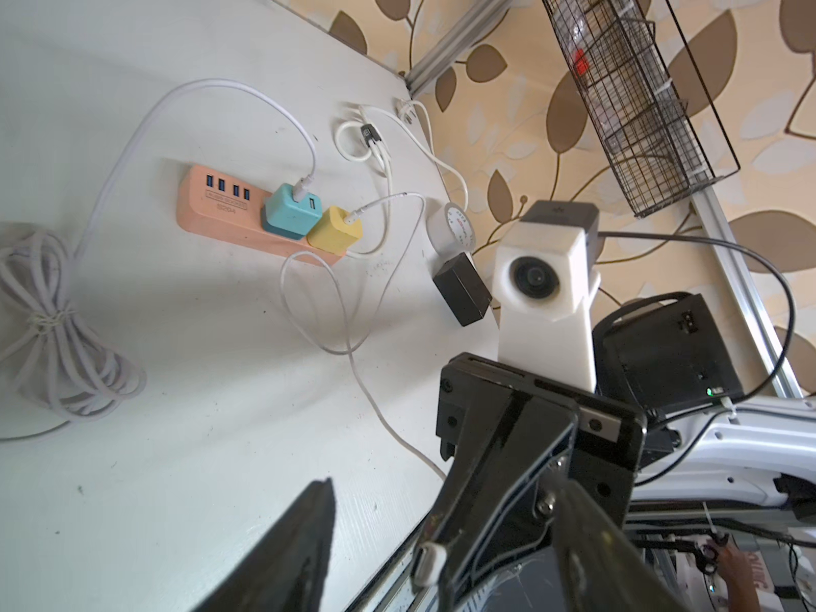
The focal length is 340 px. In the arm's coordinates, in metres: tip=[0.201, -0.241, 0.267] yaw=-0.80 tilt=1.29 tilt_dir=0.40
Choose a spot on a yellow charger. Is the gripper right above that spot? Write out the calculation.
Yellow charger: at (334, 235)
Spot straight below the gripper: (145, 545)
Error right in the picture ≈ 0.035 m
Error up in the picture ≈ 0.253 m
Picture right, in the arm's axes = (cos(yaw), sin(yaw)) = (cos(-0.80), sin(-0.80)) = (0.697, -0.717)
Picture up, in the arm's axes = (-sin(yaw), cos(yaw)) = (0.717, 0.697)
Move = error right × picture right + error up × picture up = 0.035 × (0.697, -0.717) + 0.253 × (0.717, 0.697) = (0.206, 0.151) m
Goal = tip + move = (0.201, -0.241) + (0.206, 0.151) = (0.407, -0.090) m
Length of the move = √(0.206² + 0.151²) = 0.255 m
Lined up (within 0.02 m)? 0.255 ≥ 0.02, so no
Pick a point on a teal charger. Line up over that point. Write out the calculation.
Teal charger: at (290, 212)
Spot straight below the gripper: (145, 545)
Error right in the picture ≈ -0.013 m (measured in the arm's xy plane; from this camera angle, the point appears right of the landing spot)
Error up in the picture ≈ 0.237 m
Picture right, in the arm's axes = (cos(yaw), sin(yaw)) = (cos(-0.80), sin(-0.80)) = (0.697, -0.717)
Picture up, in the arm's axes = (-sin(yaw), cos(yaw)) = (0.717, 0.697)
Move = error right × picture right + error up × picture up = -0.013 × (0.697, -0.717) + 0.237 × (0.717, 0.697) = (0.161, 0.175) m
Goal = tip + move = (0.201, -0.241) + (0.161, 0.175) = (0.362, -0.066) m
Length of the move = √(0.161² + 0.175²) = 0.238 m
Lined up already (within 0.02 m)? 0.238 ≥ 0.02, so no
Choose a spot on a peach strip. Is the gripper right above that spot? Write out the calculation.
Peach strip: at (221, 212)
Spot straight below the gripper: (145, 545)
Error right in the picture ≈ -0.056 m (measured in the arm's xy plane; from this camera angle, the point appears right of the landing spot)
Error up in the picture ≈ 0.228 m
Picture right, in the arm's axes = (cos(yaw), sin(yaw)) = (cos(-0.80), sin(-0.80)) = (0.697, -0.717)
Picture up, in the arm's axes = (-sin(yaw), cos(yaw)) = (0.717, 0.697)
Move = error right × picture right + error up × picture up = -0.056 × (0.697, -0.717) + 0.228 × (0.717, 0.697) = (0.124, 0.199) m
Goal = tip + move = (0.201, -0.241) + (0.124, 0.199) = (0.325, -0.042) m
Length of the move = √(0.124² + 0.199²) = 0.234 m
Lined up (within 0.02 m)? 0.234 ≥ 0.02, so no
